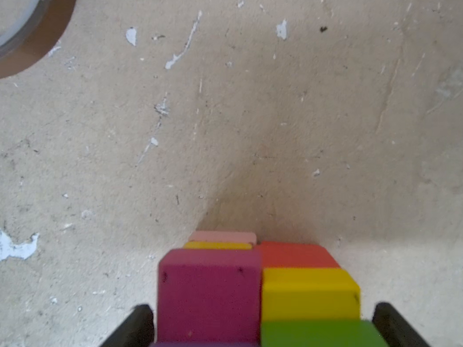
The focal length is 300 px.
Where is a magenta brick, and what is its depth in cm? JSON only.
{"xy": [207, 298], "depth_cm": 8.3}
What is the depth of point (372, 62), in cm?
14.7
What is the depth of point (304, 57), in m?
0.146
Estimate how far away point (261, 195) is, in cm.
14.4
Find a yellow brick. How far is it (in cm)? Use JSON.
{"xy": [302, 293], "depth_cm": 8.4}
